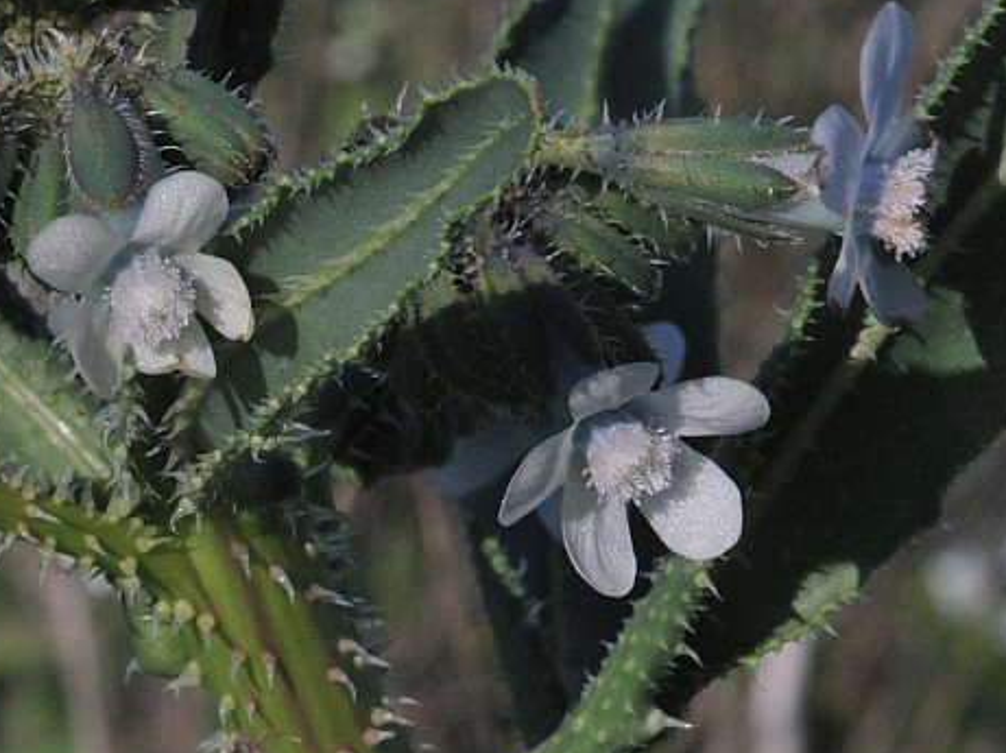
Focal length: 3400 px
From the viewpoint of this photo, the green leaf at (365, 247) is 14.4 centimetres away.
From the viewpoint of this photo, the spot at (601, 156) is 15.3 centimetres away.
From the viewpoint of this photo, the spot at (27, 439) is 15.7 centimetres away.
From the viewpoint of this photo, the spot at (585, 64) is 18.9 centimetres away.
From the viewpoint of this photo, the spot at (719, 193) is 15.4 centimetres away.
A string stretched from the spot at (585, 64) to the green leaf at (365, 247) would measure 5.0 centimetres.
